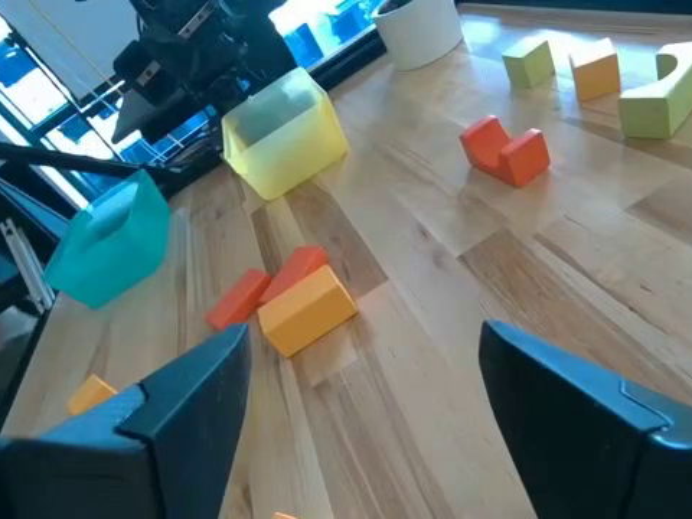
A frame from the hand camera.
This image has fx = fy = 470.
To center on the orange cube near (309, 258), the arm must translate left.
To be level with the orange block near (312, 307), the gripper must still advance nineteen centimetres.
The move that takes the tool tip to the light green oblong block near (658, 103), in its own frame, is nineteen centimetres to the right, five centimetres up and twenty centimetres forward.
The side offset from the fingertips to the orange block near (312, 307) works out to two centimetres to the left.
